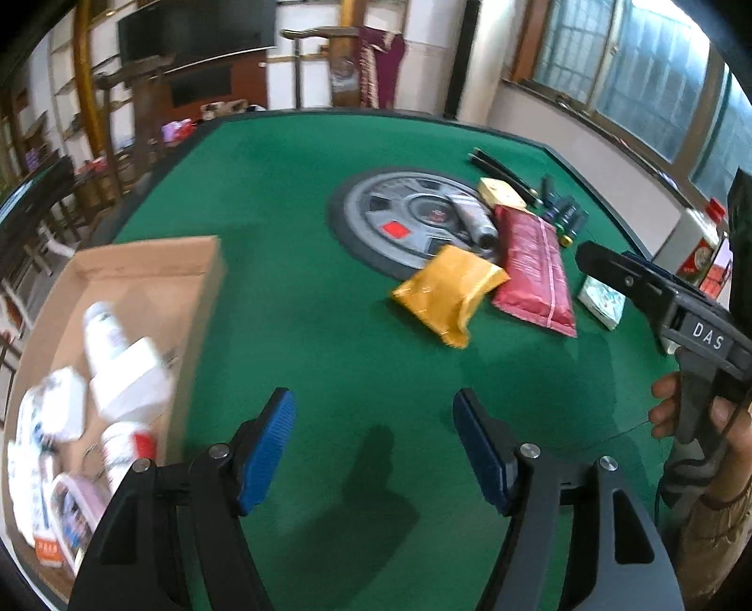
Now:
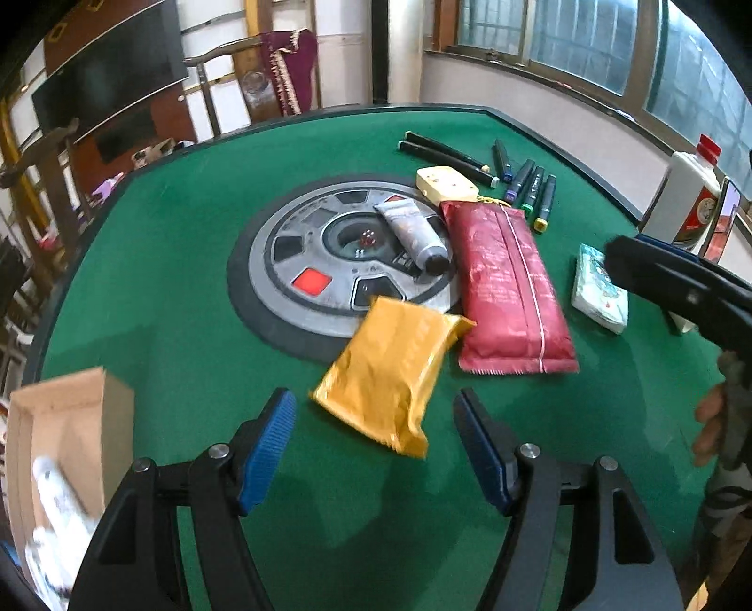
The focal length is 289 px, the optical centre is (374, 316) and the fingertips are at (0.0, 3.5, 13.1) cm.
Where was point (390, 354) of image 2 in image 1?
[454, 274]
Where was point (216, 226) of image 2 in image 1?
[313, 175]
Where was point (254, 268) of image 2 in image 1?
[349, 210]
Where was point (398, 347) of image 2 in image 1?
[459, 272]
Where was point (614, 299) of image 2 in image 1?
[611, 303]
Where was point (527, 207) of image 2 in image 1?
[559, 226]
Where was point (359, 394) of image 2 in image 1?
[426, 298]
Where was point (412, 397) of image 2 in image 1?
[462, 308]
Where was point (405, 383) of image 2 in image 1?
[460, 295]
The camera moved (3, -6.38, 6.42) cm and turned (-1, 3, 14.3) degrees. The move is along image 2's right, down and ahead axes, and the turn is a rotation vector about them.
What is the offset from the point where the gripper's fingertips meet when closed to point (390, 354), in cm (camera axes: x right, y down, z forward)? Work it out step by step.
In image 1: (454, 274)
Lens distortion: small
Corrected for the turn = (454, 274) rotated by (1, -3, -14.3) degrees = (425, 253)
Shift in y = 253 - 354 = -101 px
Pixels from centre = 253 - 316 = -63 px
Depth = (focal length · move down - pixels from centre · move ahead) / shift = (289 · (-6.38) - (-63) · 6.42) / (-101) = (-1843.82 - (-404.46)) / (-101) = -1439.36 / (-101) = 14.3 cm
Right of the camera = (x - centre x) · depth / focal length = (390 - 374) · 14.3 / 289 = 0.8 cm
Down from the camera = (y - centre y) · depth / focal length = (354 - 316) · 14.3 / 289 = 1.9 cm
From the fingertips = (right, down, depth) - fingertips = (0.8, 1.9, 14.3) - (0.0, 3.5, 13.1) = (0.8, -1.6, 1.2) cm
Between the fingers? no
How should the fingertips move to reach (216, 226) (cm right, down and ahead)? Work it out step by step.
In image 1: (313, 175)
Lens distortion: too large to triangulate
Depth ≈ 25.6 cm
Right of the camera ≈ -16.3 cm
Down from the camera ≈ -9.3 cm
From the fingertips = (right, down, depth) - fingertips = (-16.3, -9.3, 25.6) - (0.0, 3.5, 13.1) = (-16.3, -12.8, 12.5) cm
Between the fingers? no
